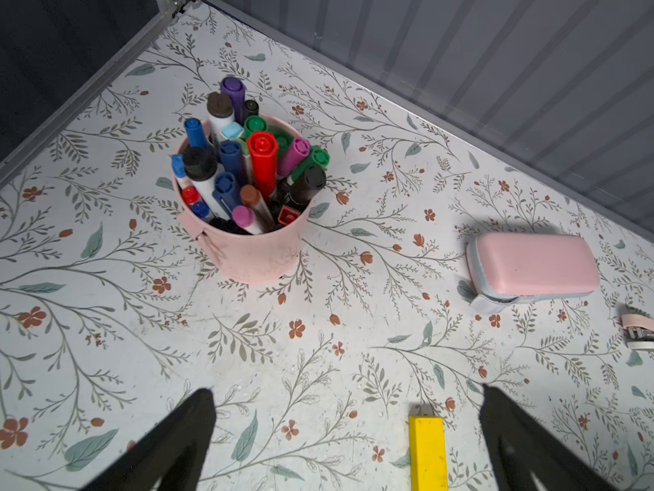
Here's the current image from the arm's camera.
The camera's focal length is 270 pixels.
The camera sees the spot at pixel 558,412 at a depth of 28.8 cm.
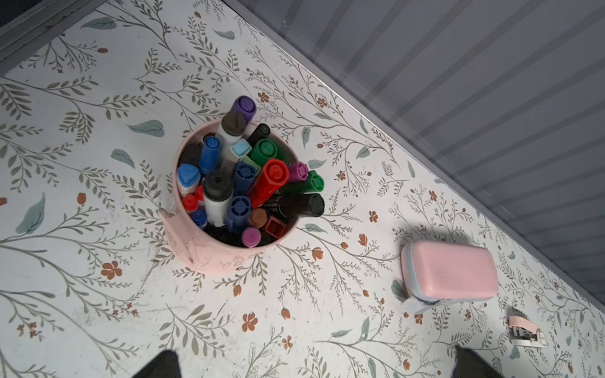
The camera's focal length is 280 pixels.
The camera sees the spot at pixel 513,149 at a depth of 44.7 cm.
